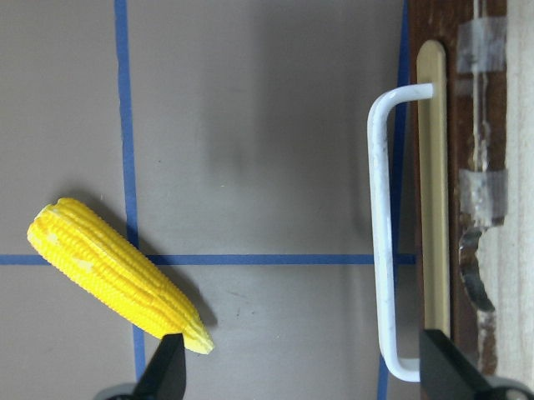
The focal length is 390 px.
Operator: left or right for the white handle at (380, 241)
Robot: right
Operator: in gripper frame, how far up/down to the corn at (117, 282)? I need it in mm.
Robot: 26 down
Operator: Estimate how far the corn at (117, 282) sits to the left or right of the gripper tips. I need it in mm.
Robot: 137 left
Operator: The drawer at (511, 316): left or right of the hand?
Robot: right
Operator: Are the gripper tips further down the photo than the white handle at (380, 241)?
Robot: yes
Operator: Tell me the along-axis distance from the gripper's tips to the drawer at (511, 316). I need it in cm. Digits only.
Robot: 2.6
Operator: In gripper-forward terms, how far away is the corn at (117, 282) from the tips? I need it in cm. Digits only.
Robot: 15.0
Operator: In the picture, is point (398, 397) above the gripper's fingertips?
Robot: no
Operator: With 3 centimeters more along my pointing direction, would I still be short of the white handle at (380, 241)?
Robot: yes
